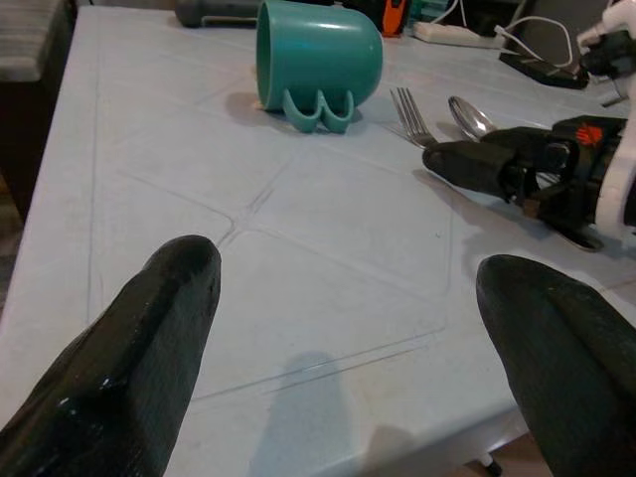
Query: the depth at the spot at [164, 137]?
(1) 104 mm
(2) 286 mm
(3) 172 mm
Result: (2) 286 mm
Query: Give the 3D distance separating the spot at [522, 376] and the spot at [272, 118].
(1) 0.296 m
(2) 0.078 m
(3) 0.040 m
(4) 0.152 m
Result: (1) 0.296 m
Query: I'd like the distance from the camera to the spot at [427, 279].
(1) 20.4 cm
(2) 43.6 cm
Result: (1) 20.4 cm
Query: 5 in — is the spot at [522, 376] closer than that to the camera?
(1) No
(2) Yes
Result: (2) Yes
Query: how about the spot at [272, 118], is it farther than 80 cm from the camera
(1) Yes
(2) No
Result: (2) No
